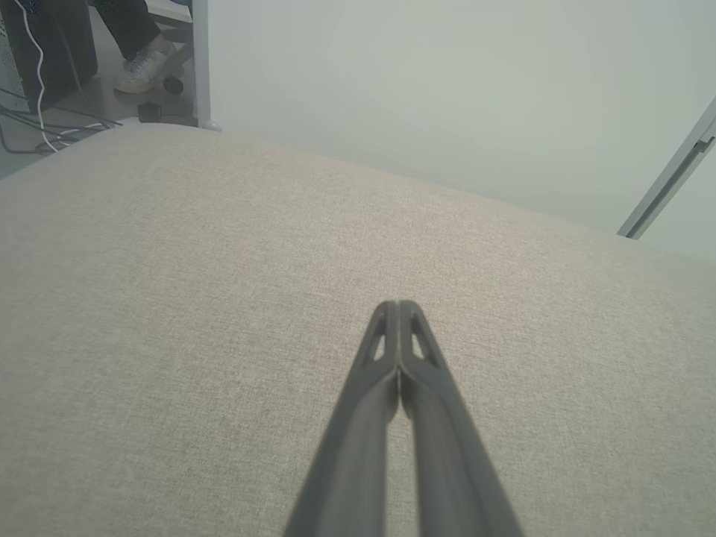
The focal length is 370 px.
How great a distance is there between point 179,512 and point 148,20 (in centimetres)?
189.5

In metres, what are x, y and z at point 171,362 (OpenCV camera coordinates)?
(-0.111, 0.057, 0.229)

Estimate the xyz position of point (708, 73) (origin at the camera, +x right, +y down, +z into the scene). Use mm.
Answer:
(657, -373, 601)

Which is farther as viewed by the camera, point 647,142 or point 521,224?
point 647,142

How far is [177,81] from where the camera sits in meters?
1.717

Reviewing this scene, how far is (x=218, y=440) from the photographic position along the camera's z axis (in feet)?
0.662

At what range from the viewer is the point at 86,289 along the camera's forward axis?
0.260m

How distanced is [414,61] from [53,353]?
0.691m

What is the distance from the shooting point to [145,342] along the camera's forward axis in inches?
9.32

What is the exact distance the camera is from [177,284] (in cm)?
27.4

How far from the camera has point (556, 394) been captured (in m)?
0.247

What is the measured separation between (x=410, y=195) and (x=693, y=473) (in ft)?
1.237

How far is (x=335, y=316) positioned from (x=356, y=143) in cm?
60.3

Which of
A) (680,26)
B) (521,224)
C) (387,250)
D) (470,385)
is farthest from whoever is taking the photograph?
(680,26)

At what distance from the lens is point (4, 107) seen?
1169 millimetres

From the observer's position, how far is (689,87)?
2.039ft

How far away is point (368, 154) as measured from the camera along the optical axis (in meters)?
0.804

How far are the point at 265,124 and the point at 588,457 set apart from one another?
2.620ft

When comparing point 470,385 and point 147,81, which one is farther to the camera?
point 147,81

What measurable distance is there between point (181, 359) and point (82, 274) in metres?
0.105

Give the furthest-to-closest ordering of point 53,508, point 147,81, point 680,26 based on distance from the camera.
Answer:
point 147,81 → point 680,26 → point 53,508

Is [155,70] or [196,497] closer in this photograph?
[196,497]

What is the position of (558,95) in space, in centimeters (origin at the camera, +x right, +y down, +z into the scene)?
(38.7, -33.8, 67.3)
